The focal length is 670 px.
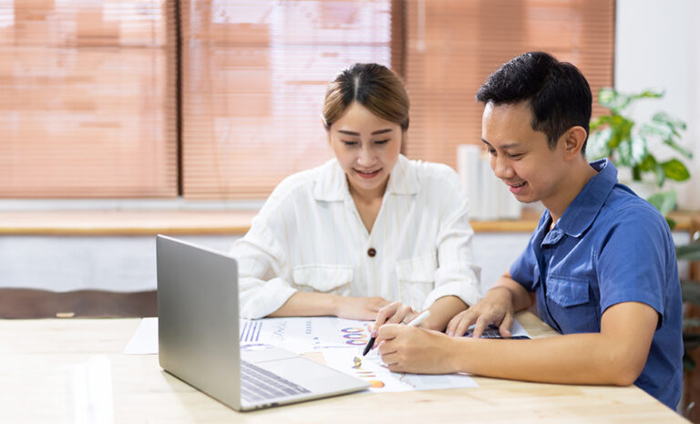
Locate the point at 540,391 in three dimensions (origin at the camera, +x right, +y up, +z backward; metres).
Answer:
(0.30, -0.28, -1.06)

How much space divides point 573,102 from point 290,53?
191cm

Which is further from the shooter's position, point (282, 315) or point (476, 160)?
point (476, 160)

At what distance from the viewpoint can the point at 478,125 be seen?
10.1 feet

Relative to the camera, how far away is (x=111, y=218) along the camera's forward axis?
9.21 feet

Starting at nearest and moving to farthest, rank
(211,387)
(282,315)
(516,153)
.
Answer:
(211,387), (516,153), (282,315)

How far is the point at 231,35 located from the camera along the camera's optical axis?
2.95 metres

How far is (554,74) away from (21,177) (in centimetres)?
249

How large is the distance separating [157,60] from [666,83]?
7.44 ft

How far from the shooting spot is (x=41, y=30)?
9.49 feet

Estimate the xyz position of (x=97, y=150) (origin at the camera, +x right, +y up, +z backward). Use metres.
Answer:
(-1.11, 0.27, -2.96)

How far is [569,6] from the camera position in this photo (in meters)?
3.06

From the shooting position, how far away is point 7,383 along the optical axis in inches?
44.4

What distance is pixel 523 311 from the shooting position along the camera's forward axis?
1604 mm

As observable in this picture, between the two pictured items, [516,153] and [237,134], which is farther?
[237,134]

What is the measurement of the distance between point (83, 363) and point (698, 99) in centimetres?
273

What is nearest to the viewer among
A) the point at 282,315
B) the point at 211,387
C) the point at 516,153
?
the point at 211,387

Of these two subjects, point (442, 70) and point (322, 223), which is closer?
point (322, 223)

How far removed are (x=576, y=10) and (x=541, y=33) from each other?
7.5 inches

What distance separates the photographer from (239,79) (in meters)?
2.97

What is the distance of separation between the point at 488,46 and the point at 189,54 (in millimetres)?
1332

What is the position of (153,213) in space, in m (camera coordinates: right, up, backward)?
(-0.86, -0.01, -2.94)

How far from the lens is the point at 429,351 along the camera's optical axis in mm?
1126
